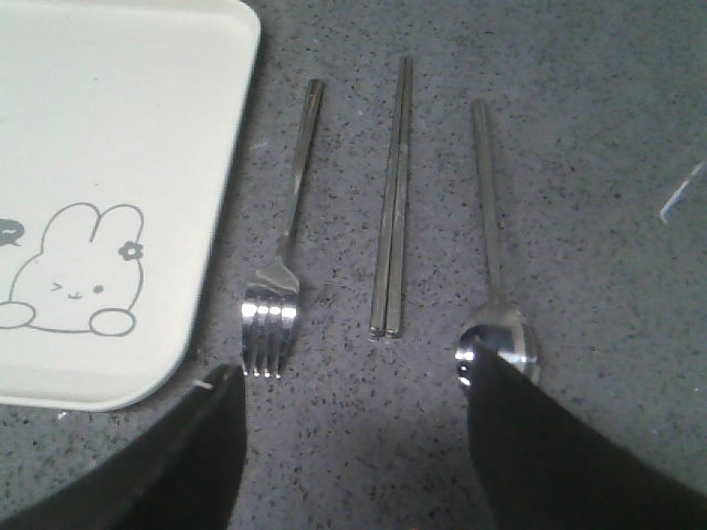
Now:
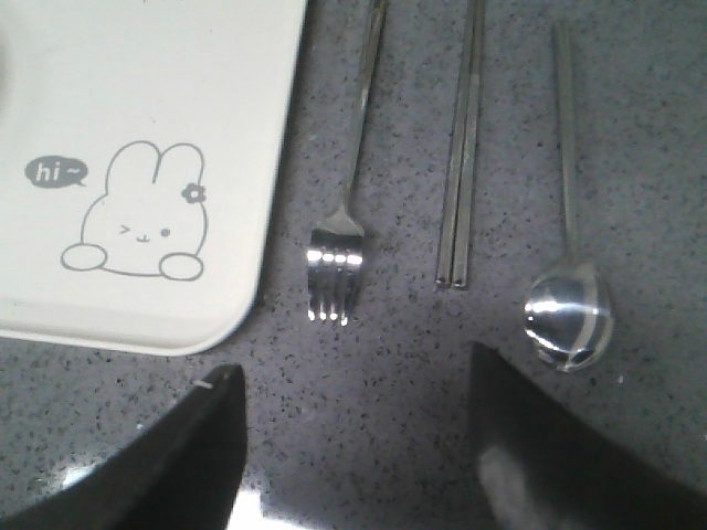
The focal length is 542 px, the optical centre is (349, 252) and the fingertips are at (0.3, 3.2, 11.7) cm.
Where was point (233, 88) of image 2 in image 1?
[177, 155]
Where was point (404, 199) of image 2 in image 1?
[340, 253]
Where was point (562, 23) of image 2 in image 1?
[480, 103]
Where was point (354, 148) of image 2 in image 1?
[291, 208]
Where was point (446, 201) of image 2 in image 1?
[380, 255]
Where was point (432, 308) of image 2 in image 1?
[367, 356]
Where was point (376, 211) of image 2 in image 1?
[312, 265]
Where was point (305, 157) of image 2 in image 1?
[245, 216]
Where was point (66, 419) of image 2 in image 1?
out of view
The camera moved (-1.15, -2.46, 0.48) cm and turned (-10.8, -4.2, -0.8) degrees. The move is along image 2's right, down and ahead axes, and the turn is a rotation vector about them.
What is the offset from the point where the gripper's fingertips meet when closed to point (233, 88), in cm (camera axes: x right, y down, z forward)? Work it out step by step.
In image 1: (177, 155)
Lens distortion: small
Corrected for the turn = (177, 155) rotated by (10.8, 4.2, 0.8) degrees = (214, 46)
Disparity in y = 46 - 88 = -42 px
Pixels from centre = 46 - 252 = -206 px
Depth = (focal length * move down - pixels from centre * move ahead) / disparity = (542 * (-2.46) - (-206) * 0.48) / (-42) = (-1333.32 - (-98.88)) / (-42) = -1234.44 / (-42) = 29.4 cm
Right of the camera = (x - centre x) * depth / focal length = (233 - 349) * 29.4 / 542 = -6.3 cm
Down from the camera = (y - centre y) * depth / focal length = (88 - 252) * 29.4 / 542 = -8.9 cm
Offset = (right, down, depth) - fingertips = (-6.3, -8.9, 29.4) - (0.3, 3.2, 11.7) = (-6.6, -12.1, 17.7) cm
Would closing now pinch that exact spot? no
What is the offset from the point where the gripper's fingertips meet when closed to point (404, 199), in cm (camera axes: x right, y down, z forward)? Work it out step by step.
In image 1: (340, 253)
Lens distortion: small
Corrected for the turn = (340, 253) rotated by (10.8, 4.2, 0.8) degrees = (381, 150)
Disparity in y = 150 - 199 = -49 px
Pixels from centre = 150 - 252 = -102 px
Depth = (focal length * move down - pixels from centre * move ahead) / disparity = (542 * (-2.46) - (-102) * 0.48) / (-49) = (-1333.32 - (-48.96)) / (-49) = -1284.36 / (-49) = 26.2 cm
Right of the camera = (x - centre x) * depth / focal length = (404 - 349) * 26.2 / 542 = 2.7 cm
Down from the camera = (y - centre y) * depth / focal length = (199 - 252) * 26.2 / 542 = -2.6 cm
Offset = (right, down, depth) - fingertips = (2.7, -2.6, 26.2) - (0.3, 3.2, 11.7) = (2.4, -5.8, 14.5) cm
Would closing now pinch that exact spot? no
